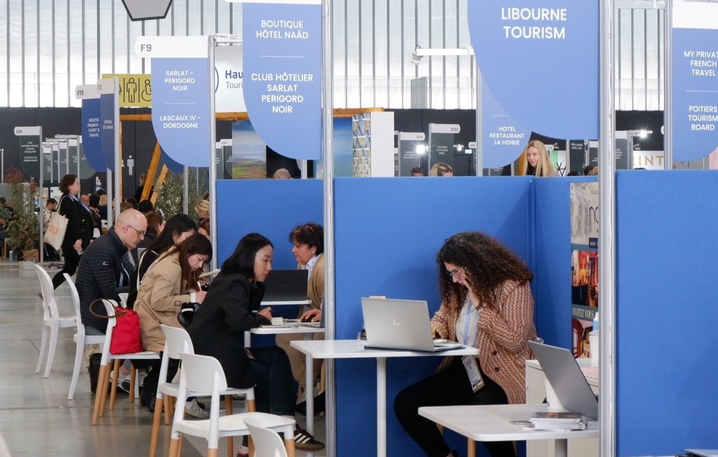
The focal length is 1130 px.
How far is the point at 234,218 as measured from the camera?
23.1 ft

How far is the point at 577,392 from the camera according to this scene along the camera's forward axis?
3201 mm

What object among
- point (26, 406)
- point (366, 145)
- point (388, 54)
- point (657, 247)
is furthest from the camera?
point (388, 54)

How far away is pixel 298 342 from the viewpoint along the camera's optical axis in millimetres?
4737

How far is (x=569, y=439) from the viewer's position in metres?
3.80

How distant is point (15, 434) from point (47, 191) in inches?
549

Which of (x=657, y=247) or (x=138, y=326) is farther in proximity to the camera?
(x=138, y=326)

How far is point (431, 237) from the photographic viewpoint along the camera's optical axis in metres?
4.97

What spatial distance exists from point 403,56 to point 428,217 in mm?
20140

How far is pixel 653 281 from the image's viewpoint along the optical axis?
119 inches

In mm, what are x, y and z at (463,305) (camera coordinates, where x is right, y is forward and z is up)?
(436, 4726, -322)

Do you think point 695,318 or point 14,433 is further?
point 14,433

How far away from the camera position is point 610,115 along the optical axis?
2.97 meters

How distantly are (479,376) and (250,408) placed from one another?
3.83 ft

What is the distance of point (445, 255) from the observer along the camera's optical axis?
4576mm

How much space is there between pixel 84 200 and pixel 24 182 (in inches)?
55.8

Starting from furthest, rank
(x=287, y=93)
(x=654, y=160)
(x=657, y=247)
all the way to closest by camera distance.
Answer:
(x=654, y=160) → (x=287, y=93) → (x=657, y=247)

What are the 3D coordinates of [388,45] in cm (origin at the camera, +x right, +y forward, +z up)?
(64, 2471, 397)

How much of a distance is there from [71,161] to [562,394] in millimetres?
15916

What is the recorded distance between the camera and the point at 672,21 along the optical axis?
663 centimetres

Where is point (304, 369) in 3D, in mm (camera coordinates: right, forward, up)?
(-306, 6358, -786)

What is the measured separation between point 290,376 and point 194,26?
1936 centimetres
